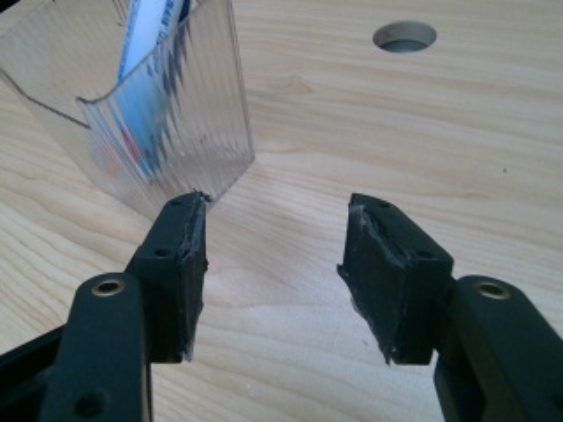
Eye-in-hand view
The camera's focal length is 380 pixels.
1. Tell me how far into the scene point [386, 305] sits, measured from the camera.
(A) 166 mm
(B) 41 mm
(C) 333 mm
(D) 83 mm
(D) 83 mm
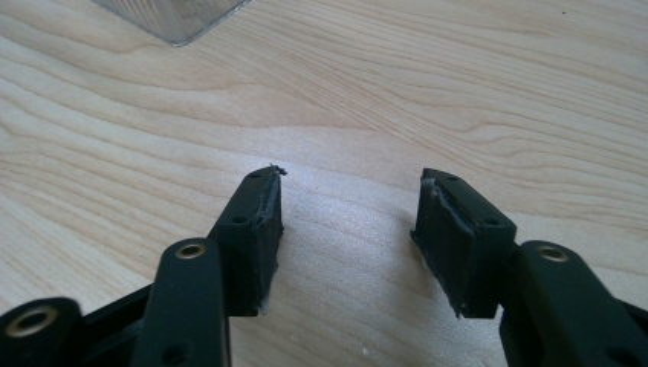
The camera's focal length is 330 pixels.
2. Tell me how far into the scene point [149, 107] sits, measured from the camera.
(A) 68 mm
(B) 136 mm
(B) 136 mm
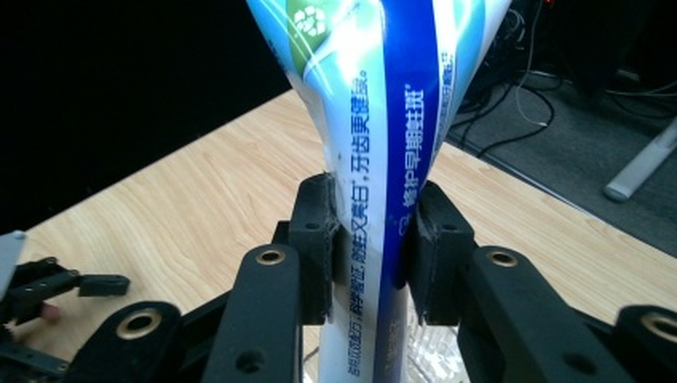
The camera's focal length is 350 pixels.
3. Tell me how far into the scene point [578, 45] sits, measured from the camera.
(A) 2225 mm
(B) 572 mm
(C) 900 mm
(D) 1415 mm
(D) 1415 mm
